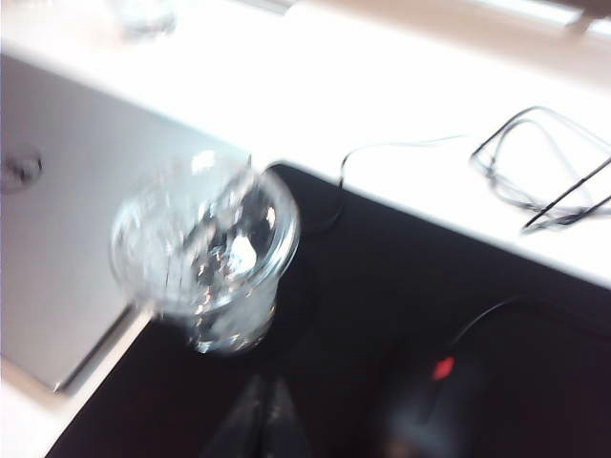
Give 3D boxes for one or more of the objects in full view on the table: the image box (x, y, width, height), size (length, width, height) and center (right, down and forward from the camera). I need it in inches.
1. clear glass: [111, 151, 188, 201]; [3.6, 3.4, 4.7]; [-2.0, 1.2, 10.5] in

